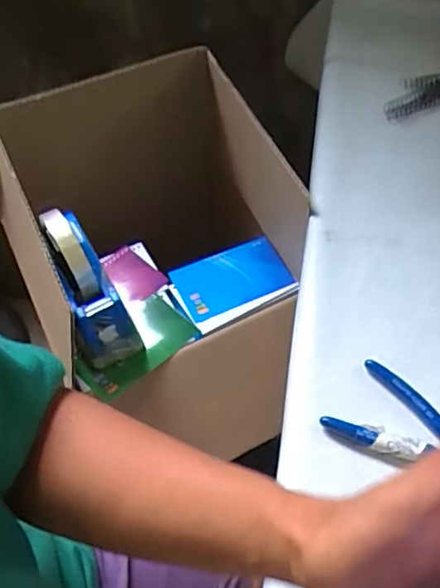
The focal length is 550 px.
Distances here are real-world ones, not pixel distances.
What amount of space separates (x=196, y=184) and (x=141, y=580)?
48.1 cm

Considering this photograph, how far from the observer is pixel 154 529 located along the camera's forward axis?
264 millimetres

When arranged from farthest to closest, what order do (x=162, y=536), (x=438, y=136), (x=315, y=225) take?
(x=438, y=136) → (x=315, y=225) → (x=162, y=536)

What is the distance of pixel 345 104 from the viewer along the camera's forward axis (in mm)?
652

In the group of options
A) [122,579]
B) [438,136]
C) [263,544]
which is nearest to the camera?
[263,544]

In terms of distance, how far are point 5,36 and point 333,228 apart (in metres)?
0.914

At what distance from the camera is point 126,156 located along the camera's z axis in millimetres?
739

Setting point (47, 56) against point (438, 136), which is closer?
point (438, 136)

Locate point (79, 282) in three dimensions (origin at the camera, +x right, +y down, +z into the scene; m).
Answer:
(-0.142, -0.010, 0.569)

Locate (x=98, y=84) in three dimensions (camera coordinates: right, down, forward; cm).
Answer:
(-13.7, -23.5, 65.8)

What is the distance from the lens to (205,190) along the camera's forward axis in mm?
750

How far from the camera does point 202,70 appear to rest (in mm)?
602

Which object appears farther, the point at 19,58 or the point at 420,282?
the point at 19,58

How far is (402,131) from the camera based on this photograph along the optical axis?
631 millimetres

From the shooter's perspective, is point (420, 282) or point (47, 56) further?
point (47, 56)

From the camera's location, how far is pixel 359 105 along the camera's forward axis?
646 millimetres

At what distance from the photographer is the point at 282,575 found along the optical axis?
0.766ft

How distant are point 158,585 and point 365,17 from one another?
724mm

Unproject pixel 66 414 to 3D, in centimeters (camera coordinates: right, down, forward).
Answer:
(-8.6, 6.8, 31.2)

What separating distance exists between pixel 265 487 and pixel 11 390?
0.141m

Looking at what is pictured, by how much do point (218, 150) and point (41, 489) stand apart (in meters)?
0.478

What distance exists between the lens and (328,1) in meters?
0.864

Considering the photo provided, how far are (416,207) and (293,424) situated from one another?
0.908 feet
